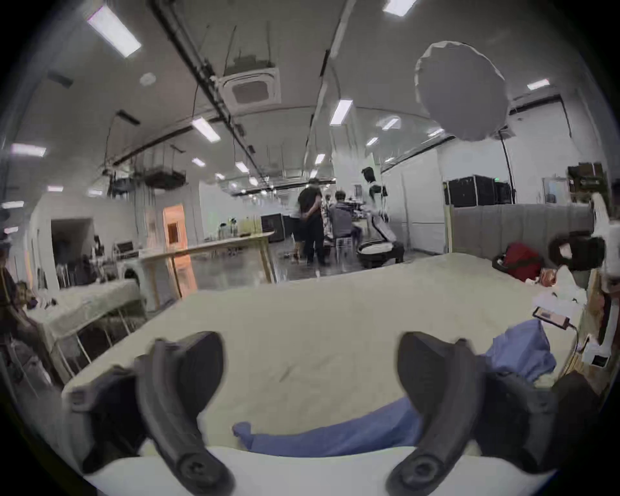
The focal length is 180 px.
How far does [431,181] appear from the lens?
245.9cm

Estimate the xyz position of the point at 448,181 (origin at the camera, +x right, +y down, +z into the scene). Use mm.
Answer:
(3455, -1691, 3561)

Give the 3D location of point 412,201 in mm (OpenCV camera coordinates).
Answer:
(1934, -881, 3050)

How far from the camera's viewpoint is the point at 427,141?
261.05 inches

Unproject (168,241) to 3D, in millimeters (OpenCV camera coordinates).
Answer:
(-5911, -315, 6146)

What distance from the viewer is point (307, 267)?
3420 mm

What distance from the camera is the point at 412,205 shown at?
306.2 cm

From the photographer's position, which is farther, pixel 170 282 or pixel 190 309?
pixel 170 282

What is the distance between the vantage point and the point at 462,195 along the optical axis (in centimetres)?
317.8

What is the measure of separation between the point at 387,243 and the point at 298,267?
5.688ft

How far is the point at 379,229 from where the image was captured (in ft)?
8.79

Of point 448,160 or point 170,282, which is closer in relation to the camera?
point 170,282

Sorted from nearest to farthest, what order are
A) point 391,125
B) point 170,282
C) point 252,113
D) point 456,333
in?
point 456,333, point 170,282, point 252,113, point 391,125

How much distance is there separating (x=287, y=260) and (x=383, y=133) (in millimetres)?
7622

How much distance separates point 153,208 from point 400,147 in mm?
12058

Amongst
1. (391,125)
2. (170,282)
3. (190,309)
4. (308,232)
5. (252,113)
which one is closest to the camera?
(190,309)

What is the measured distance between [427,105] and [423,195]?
1.98 m

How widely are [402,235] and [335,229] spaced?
5.090 ft

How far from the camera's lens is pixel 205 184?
6381 millimetres

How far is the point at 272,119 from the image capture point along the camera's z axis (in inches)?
231.21

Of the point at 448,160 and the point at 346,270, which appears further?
the point at 448,160

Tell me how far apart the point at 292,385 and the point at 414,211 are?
3.53 m

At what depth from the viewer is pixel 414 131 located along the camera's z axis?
6740 mm
